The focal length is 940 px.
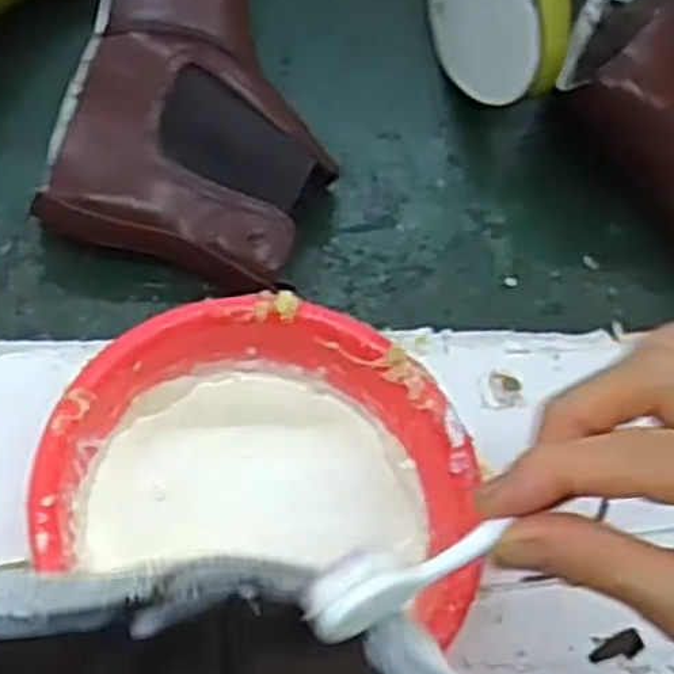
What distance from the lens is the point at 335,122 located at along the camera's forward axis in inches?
25.08

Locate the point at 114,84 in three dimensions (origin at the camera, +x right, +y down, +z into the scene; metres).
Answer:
(-0.126, -0.139, 0.540)

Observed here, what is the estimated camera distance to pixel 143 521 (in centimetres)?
42.3

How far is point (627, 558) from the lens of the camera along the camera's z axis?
11.16 inches

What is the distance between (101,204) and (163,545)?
208mm

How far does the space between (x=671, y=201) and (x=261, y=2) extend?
0.308 m

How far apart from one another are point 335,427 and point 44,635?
10.74 inches

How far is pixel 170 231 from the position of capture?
53.6 centimetres

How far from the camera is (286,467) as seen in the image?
1.486ft

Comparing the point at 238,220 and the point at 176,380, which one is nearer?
the point at 176,380

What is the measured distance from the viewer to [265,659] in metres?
0.270

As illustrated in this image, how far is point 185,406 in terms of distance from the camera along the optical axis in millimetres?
456

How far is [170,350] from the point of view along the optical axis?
1.416 feet

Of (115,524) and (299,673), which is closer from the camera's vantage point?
(299,673)

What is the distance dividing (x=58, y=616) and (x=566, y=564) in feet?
0.507

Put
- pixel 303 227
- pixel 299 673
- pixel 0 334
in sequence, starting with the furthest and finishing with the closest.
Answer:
pixel 303 227, pixel 0 334, pixel 299 673

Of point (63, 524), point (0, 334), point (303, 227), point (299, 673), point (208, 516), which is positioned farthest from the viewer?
point (303, 227)

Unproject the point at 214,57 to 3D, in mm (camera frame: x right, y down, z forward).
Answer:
(-74, -159, 572)

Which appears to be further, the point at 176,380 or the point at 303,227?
the point at 303,227

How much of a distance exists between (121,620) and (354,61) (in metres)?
0.523

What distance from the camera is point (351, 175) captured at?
62.0cm

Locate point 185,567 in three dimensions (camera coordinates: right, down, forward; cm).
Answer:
(-3.7, 5.6, 22.1)

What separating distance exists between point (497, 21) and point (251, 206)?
0.643 feet
